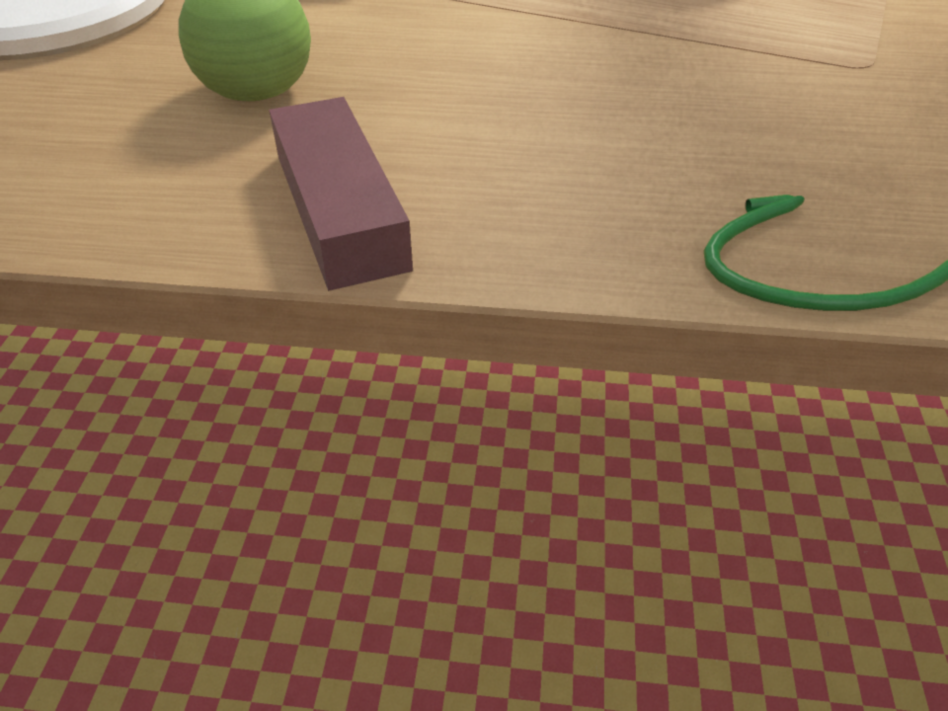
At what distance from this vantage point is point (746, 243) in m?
0.34

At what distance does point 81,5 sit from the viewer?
1.537ft

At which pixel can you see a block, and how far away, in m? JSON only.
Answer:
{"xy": [342, 194], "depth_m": 0.324}

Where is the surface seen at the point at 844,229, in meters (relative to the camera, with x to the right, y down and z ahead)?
(0.155, -0.053, 0.347)

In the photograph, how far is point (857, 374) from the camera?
31.4 centimetres

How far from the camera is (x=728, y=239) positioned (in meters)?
0.34

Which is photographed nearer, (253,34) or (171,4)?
(253,34)

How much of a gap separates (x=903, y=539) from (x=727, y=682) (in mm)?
299

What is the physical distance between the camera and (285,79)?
40.8cm

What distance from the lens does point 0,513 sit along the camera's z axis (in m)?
1.02

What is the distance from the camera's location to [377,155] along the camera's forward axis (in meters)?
0.39

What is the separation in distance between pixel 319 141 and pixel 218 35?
0.08m

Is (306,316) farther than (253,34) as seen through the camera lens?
No

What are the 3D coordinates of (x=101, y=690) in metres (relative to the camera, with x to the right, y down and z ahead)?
(-0.386, 0.348, 0.862)

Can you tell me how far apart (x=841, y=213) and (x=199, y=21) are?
11.82 inches

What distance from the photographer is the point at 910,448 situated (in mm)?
1083

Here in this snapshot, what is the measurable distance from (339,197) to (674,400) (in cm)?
89.4

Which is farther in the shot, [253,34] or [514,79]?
[514,79]
